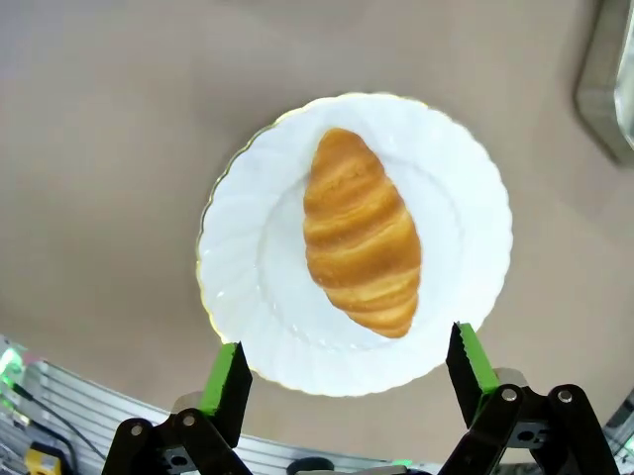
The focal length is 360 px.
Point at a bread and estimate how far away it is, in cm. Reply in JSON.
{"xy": [364, 252], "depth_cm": 19.8}
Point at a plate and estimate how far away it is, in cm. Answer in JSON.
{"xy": [263, 301], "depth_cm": 24.0}
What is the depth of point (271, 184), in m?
0.215
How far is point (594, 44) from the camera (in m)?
0.204
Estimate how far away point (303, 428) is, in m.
0.305
